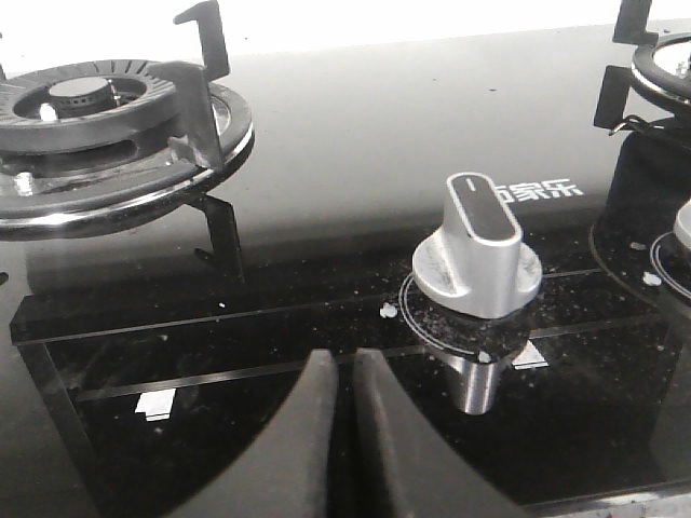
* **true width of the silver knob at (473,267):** 37 mm
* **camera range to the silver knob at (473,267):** 163 mm
